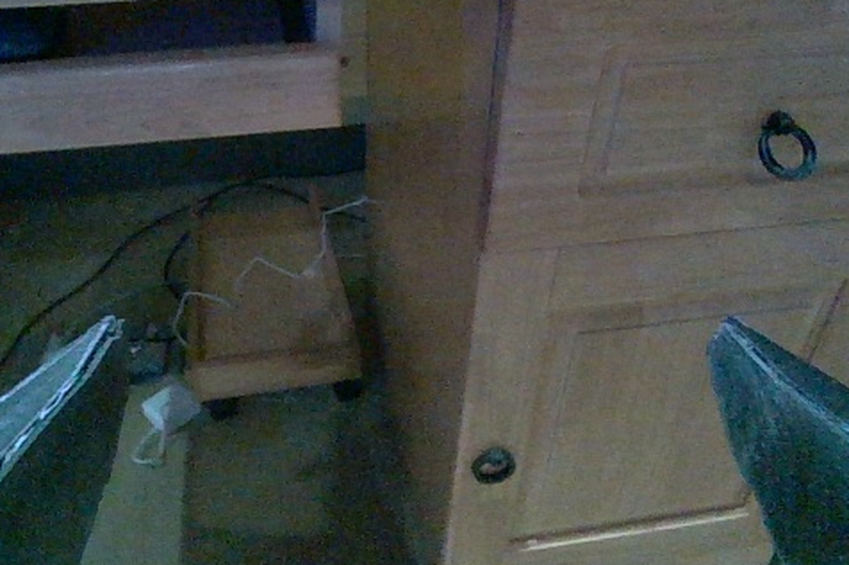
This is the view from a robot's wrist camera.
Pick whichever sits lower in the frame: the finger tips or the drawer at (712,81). The finger tips
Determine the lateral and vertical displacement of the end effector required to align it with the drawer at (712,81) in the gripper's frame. Right 218 mm; down 98 mm
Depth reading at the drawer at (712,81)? ~451 mm
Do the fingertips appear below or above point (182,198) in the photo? Below
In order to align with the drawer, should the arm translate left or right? Right
